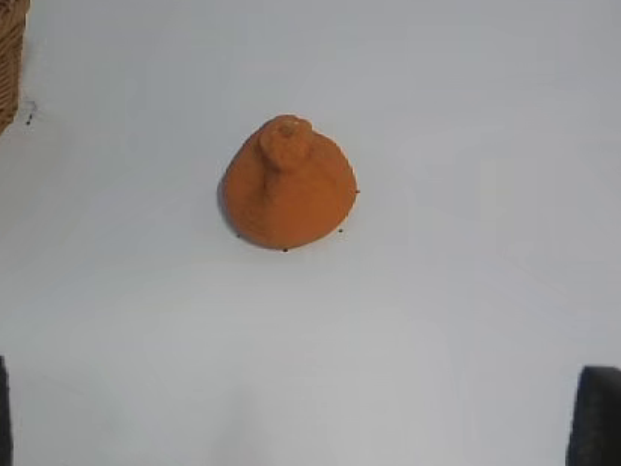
The distance from the camera to pixel column 336, row 321 is 17.3 inches.
Pixel column 317, row 367 is at a depth of 16.5 inches.
From the lens, pixel column 464, row 163 is about 20.8 inches away.
From the camera's viewpoint, the farther of pixel column 2, row 124 and pixel column 275, row 136 is pixel column 2, row 124.
Pixel column 504, row 180 appears at a camera distance of 20.3 inches.
The distance from the camera to pixel column 12, row 5 comes out to 20.1 inches.
